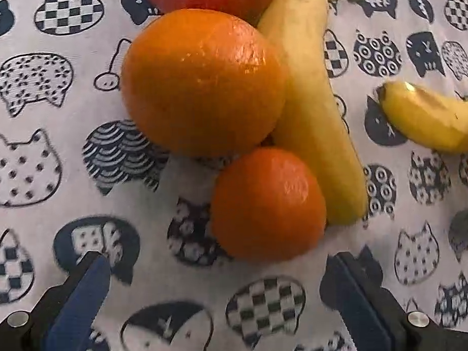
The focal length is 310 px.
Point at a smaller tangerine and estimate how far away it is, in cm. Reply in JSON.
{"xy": [267, 204], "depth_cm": 10.9}
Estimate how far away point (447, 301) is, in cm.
15.1
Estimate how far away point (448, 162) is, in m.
0.176
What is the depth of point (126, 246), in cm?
13.2
